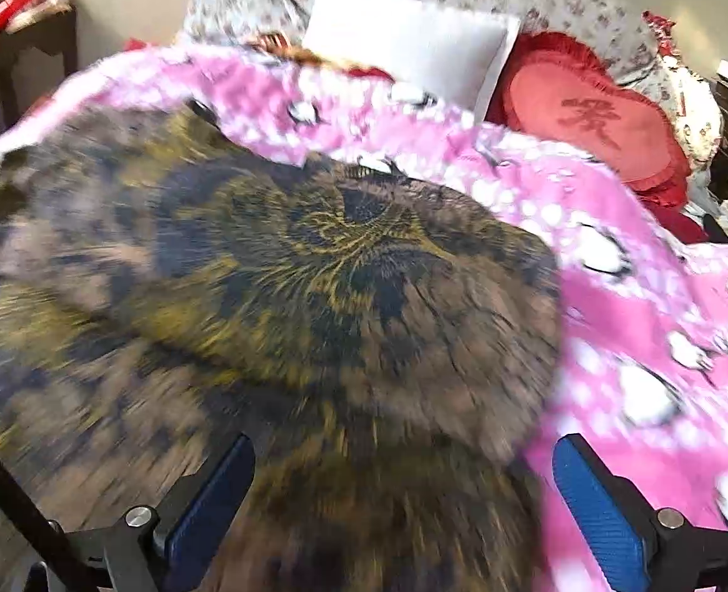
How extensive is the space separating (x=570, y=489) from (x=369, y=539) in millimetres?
97

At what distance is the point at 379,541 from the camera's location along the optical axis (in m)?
0.145

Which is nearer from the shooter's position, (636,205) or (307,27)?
(636,205)

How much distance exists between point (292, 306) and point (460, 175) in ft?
0.578

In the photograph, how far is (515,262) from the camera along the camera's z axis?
0.691 feet

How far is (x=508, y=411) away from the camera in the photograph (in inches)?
6.64

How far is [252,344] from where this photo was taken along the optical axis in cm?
18.8

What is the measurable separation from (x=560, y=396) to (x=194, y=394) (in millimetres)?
185

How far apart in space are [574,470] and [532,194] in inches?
9.59

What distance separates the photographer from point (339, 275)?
0.189m

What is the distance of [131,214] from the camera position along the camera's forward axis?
198 millimetres

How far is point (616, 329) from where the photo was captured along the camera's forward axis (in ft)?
0.721

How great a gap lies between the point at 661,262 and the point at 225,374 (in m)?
0.344

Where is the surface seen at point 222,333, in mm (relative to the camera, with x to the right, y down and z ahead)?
(-73, 18, 189)

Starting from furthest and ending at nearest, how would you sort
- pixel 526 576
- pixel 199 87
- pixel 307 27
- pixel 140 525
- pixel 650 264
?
pixel 307 27, pixel 199 87, pixel 650 264, pixel 526 576, pixel 140 525

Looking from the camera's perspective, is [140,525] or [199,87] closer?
[140,525]

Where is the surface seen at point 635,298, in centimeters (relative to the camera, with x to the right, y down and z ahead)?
(19.7, -0.2, 23.1)

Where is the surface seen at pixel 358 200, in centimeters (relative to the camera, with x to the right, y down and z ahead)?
(-0.4, -5.4, 21.5)

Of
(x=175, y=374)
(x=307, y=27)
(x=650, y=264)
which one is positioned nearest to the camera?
(x=175, y=374)

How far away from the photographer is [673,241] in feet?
1.244

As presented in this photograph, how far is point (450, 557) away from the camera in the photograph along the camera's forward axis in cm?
14.0

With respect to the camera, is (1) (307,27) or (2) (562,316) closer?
(2) (562,316)

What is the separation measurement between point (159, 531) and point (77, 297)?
7.50 inches
